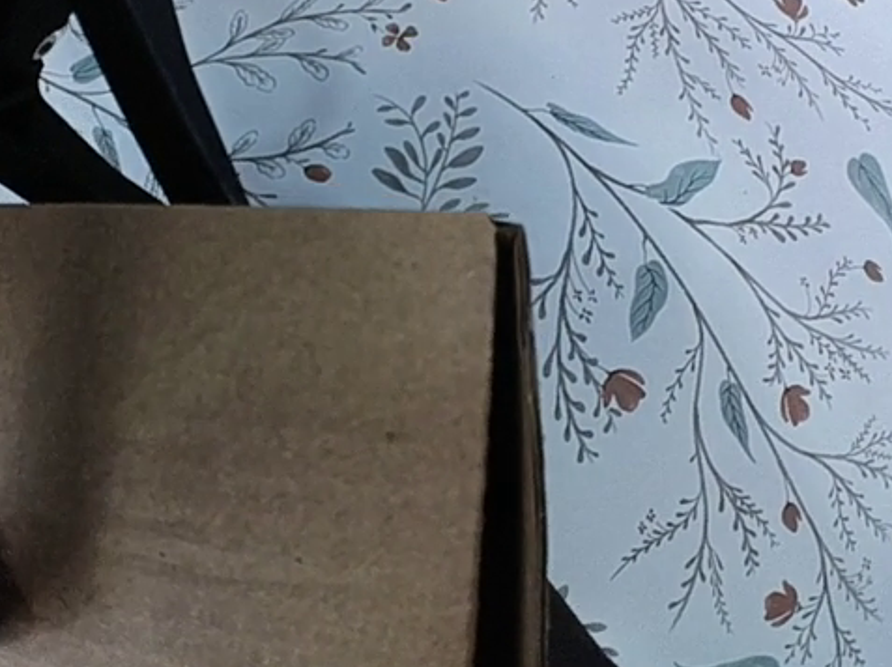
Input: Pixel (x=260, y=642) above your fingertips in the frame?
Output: No.
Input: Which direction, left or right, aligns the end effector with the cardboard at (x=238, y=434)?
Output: Hmm, left.
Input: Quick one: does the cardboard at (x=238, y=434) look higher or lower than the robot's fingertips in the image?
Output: In the image, the cardboard at (x=238, y=434) appears higher than the robot's fingertips.
